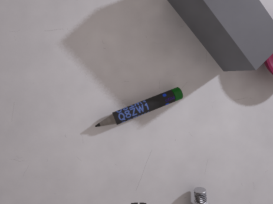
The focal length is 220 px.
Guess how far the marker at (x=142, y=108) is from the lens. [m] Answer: Roughly 0.229 m from the viewpoint.
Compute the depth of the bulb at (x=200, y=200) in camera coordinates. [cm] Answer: 25.1 cm, roughly.
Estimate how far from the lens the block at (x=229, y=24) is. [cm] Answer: Somewhere near 19.6 cm.
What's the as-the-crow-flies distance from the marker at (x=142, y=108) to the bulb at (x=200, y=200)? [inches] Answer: ~4.9 in
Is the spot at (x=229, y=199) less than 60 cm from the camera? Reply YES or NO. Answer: YES.
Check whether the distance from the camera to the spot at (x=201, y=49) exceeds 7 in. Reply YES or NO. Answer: YES.
